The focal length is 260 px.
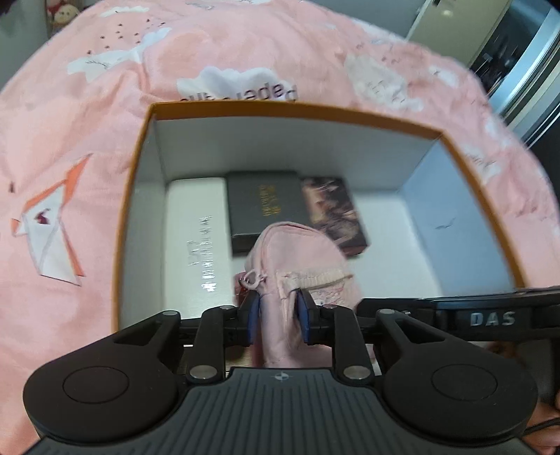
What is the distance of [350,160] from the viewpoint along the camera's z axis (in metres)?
0.258

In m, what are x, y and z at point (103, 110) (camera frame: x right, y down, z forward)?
(-0.218, -0.152, 0.240)

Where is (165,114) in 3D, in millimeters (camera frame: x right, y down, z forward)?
(-88, -91, 171)

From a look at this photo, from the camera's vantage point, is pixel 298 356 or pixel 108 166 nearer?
pixel 298 356

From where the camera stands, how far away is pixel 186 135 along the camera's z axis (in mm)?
194

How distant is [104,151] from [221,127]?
0.137 metres

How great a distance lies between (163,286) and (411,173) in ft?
0.989

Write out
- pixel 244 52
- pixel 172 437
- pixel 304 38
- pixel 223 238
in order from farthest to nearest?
1. pixel 304 38
2. pixel 244 52
3. pixel 223 238
4. pixel 172 437

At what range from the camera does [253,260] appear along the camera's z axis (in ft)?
0.526

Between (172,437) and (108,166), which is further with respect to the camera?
(108,166)

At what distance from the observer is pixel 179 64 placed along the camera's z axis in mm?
270

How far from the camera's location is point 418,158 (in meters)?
0.270

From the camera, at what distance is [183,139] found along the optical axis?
7.74 inches

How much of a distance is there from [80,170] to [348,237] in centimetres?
27.9

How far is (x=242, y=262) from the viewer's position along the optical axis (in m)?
0.225

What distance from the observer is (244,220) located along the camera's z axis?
0.721 feet

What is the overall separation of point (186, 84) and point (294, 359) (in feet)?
1.049

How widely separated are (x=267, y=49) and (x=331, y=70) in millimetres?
103

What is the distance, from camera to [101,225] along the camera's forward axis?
0.626 ft

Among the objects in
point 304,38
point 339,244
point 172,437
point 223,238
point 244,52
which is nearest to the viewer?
point 172,437

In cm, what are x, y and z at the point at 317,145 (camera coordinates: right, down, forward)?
(3.5, -8.4, 23.4)

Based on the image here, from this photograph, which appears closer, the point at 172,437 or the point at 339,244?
the point at 172,437

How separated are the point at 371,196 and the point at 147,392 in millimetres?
310
